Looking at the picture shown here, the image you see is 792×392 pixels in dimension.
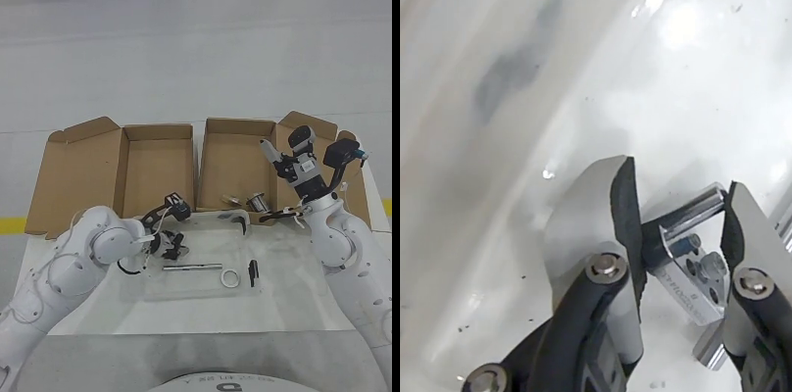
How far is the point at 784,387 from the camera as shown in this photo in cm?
6.0

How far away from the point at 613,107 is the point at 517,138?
0.03 m

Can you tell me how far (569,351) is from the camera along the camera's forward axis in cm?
7.4

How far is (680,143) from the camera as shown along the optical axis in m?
0.13

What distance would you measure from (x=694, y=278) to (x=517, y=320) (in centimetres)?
6.7

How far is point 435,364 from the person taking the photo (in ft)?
0.47

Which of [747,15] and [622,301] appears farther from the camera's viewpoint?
[747,15]

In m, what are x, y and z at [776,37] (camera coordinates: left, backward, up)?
(-0.068, -0.127, 0.062)

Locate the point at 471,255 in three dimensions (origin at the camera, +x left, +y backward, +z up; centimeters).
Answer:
(4.2, -13.6, -2.1)

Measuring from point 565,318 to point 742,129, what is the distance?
0.317ft

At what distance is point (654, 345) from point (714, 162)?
0.08m

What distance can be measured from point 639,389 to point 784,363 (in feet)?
0.34

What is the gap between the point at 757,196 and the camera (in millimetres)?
138

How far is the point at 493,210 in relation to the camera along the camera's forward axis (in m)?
0.13

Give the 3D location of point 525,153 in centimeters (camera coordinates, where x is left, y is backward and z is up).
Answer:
(2.3, -13.0, 1.4)

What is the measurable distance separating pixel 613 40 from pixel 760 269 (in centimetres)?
9.0

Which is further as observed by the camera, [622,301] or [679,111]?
[679,111]

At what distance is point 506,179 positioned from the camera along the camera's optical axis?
13.1cm

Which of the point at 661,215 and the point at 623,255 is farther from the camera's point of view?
the point at 661,215

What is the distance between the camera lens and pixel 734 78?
0.13 metres

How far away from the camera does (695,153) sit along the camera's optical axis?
0.13 metres
